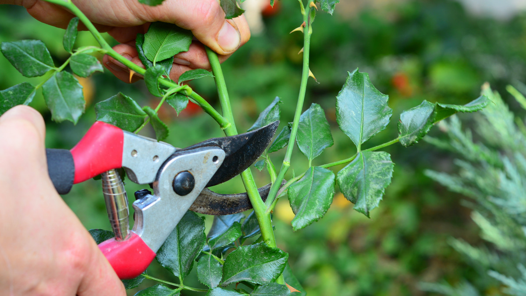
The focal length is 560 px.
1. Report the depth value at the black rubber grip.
around 11.2 inches
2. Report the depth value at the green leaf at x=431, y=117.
around 12.0 inches
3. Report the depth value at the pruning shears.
around 12.7 inches
